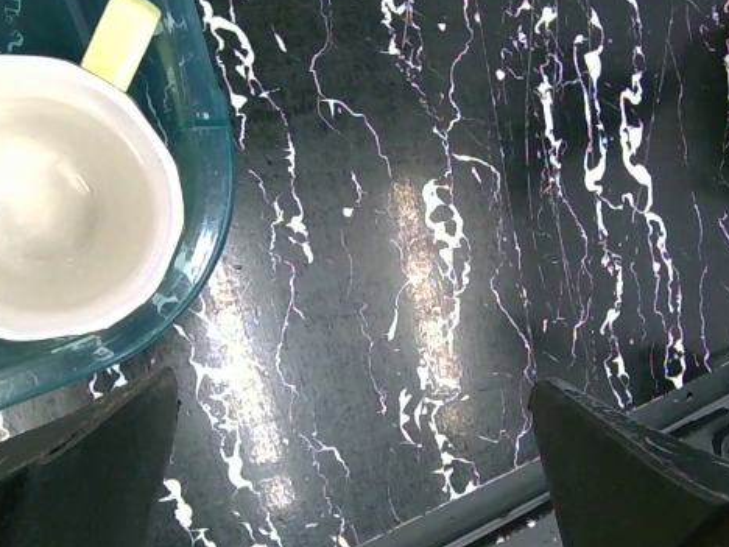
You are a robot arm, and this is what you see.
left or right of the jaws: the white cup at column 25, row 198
Left.
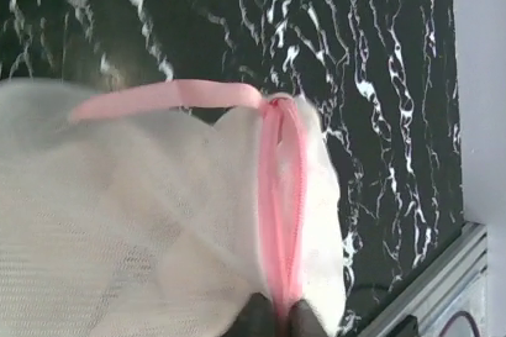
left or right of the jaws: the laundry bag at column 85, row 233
Left.
